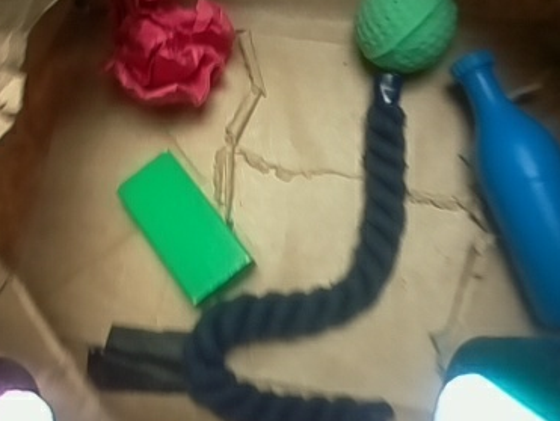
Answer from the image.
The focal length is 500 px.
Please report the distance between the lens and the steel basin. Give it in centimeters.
I can't tell, because I don't see any steel basin.
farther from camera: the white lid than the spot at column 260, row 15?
I don't see any white lid in this image.
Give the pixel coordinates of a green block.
column 184, row 227
